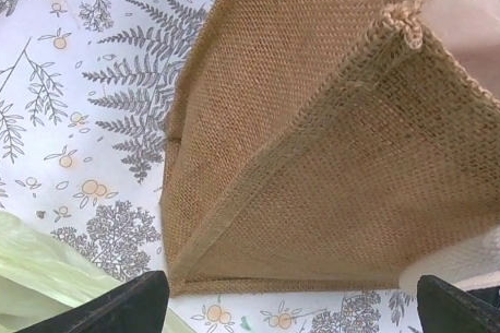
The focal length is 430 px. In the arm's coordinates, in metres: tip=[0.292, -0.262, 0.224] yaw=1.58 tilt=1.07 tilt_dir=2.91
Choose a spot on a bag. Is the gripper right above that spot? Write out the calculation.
Bag: pixel (18, 277)
Going straight down, the gripper lands at: (193, 289)
Error right in the image ≈ -0.106 m
Error up in the image ≈ 0.005 m
Image right, in the arm's axes = (cos(yaw), sin(yaw)) = (cos(1.58), sin(1.58)) = (-0.009, 1.000)
Image up, in the arm's axes = (-sin(yaw), cos(yaw)) = (-1.000, -0.009)
Move = error right × image right + error up × image up = -0.106 × (-0.009, 1.000) + 0.005 × (-1.000, -0.009) = (-0.004, -0.106) m
Target = tip + move = (0.292, -0.262) + (-0.004, -0.106) = (0.288, -0.368) m
Length of the move = √((-0.004)² + (-0.106)²) = 0.106 m
Lined up (within 0.02 m)? 0.106 ≥ 0.02, so no
